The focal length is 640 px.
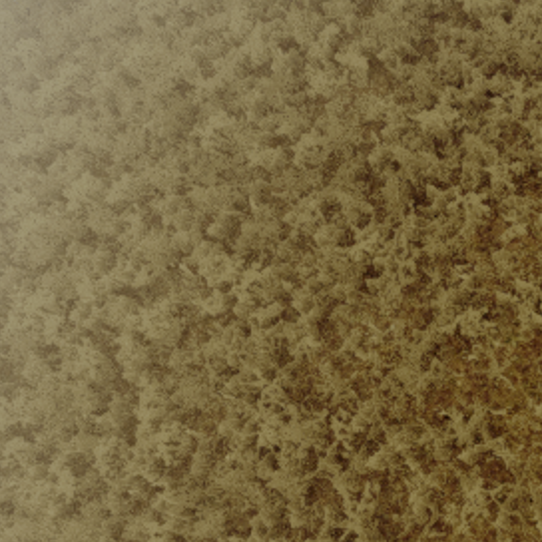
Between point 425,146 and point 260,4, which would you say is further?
point 260,4

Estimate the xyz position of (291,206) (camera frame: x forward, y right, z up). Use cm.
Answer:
(829, 31, 88)

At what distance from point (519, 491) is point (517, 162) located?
11.3 ft

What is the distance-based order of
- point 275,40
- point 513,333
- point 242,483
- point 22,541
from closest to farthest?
point 513,333, point 242,483, point 22,541, point 275,40

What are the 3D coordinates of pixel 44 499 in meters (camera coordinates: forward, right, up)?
(9.06, -2.76, -2.79)

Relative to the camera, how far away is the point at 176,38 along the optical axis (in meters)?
10.2

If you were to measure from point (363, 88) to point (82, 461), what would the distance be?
629 cm

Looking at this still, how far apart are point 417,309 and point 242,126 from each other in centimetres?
364

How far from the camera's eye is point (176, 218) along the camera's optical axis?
31.1 feet

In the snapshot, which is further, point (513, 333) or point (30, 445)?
point (30, 445)

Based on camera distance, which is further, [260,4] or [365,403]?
[260,4]

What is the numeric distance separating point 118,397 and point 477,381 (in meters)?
4.78

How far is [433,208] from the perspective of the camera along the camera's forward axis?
7.34 metres

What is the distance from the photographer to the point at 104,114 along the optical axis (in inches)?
412

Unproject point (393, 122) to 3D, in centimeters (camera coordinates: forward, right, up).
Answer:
(802, 162, 196)

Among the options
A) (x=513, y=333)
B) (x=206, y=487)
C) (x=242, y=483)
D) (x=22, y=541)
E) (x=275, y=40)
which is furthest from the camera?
(x=275, y=40)

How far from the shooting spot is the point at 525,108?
24.0 feet

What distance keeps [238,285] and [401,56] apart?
382 centimetres

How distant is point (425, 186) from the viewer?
772 cm

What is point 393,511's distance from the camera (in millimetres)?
6990

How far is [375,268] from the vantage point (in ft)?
24.9

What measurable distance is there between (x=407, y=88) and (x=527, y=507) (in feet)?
15.9

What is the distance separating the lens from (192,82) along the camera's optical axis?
9.70 metres
